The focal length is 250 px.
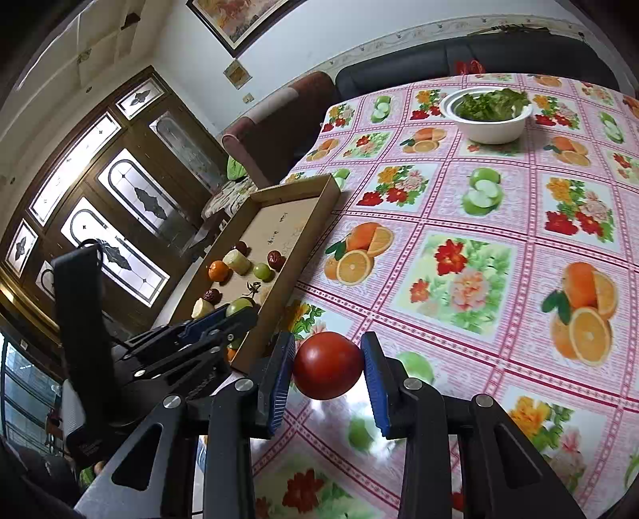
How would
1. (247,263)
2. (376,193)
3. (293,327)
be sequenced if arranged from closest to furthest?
(293,327), (376,193), (247,263)

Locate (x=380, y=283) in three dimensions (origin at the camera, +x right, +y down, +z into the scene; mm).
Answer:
(53, 8, 236)

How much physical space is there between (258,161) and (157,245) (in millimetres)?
2139

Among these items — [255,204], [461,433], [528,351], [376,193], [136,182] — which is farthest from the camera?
[136,182]

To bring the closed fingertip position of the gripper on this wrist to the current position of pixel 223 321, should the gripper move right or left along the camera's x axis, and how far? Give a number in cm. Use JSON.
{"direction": "left", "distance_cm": 7.9}

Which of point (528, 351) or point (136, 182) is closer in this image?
point (528, 351)

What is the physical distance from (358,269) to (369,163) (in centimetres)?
22.0

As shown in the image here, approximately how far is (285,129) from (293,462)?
1.609 metres

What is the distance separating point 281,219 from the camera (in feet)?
1.321

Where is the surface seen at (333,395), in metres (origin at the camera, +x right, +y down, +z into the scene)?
(0.003, 0.056, 0.105)

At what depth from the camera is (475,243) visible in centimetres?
20.2

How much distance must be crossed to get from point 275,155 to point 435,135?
1.239 metres

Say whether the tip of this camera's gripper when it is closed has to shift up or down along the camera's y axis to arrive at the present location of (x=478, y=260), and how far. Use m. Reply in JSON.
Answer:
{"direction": "up", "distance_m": 0.050}

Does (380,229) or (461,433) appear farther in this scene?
(380,229)

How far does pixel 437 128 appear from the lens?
34.3 cm

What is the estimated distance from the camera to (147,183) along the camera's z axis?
2.256 meters

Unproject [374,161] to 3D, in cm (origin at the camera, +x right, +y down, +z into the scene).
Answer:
(8.0, -19.1, 37.7)

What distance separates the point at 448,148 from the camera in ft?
0.984

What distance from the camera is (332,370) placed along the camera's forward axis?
0.101m

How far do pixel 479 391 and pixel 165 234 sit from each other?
331.5cm

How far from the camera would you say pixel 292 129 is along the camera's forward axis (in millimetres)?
1367

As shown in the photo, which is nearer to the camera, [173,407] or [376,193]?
[173,407]

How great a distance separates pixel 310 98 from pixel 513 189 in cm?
166.0

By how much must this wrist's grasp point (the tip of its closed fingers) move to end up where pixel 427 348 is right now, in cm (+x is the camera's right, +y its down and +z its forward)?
(7.8, 2.0, 4.5)

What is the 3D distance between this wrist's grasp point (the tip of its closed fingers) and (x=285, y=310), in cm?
15.9

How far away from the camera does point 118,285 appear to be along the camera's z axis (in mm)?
2215

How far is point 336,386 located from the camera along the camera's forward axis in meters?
0.102
